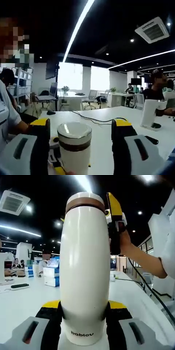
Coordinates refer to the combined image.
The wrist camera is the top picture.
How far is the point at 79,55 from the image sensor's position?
4.131 metres

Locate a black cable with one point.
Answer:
[103,120]

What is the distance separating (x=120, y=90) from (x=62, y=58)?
4946 millimetres

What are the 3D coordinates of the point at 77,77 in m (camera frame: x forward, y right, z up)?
(5.121, -0.669, 0.652)

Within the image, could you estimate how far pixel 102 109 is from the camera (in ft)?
3.407

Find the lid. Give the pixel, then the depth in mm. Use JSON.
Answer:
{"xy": [74, 134], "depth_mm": 101}

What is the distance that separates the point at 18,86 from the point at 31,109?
4.085 feet

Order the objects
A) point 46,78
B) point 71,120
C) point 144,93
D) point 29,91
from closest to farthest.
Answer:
point 71,120 → point 46,78 → point 144,93 → point 29,91

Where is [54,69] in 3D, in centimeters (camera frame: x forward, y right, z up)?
(100.8, -47.5, 26.5)

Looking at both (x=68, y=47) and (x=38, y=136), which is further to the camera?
(x=68, y=47)

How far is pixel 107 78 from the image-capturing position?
5.913 meters

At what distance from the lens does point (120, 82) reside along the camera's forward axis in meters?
5.912

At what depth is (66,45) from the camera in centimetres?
307.4

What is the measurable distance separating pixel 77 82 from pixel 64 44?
271.0cm

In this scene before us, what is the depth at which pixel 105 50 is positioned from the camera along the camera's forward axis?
140.62 inches

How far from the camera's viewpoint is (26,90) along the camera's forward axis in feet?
7.728

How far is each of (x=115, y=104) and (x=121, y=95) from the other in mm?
608

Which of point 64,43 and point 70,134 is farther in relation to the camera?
point 64,43

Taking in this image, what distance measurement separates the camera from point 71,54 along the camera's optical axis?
4073 mm
